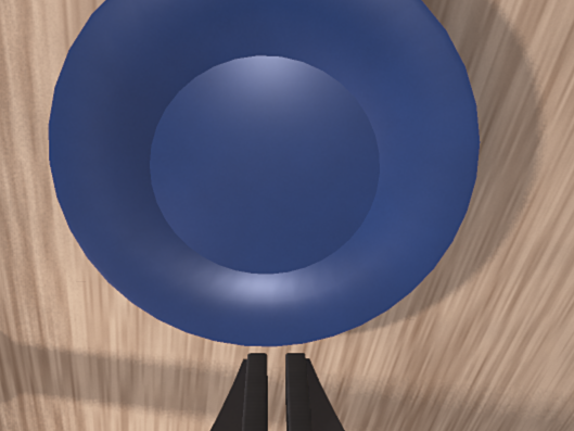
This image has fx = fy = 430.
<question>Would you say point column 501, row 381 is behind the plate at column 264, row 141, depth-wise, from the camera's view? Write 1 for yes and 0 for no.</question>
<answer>1</answer>
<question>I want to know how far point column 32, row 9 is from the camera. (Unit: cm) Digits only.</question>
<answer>19.2</answer>
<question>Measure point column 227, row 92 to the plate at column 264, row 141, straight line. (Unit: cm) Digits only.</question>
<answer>2.9</answer>
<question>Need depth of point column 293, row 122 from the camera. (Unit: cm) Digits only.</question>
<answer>21.5</answer>
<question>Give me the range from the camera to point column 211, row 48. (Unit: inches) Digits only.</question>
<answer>7.7</answer>
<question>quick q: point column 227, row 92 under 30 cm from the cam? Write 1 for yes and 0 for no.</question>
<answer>1</answer>
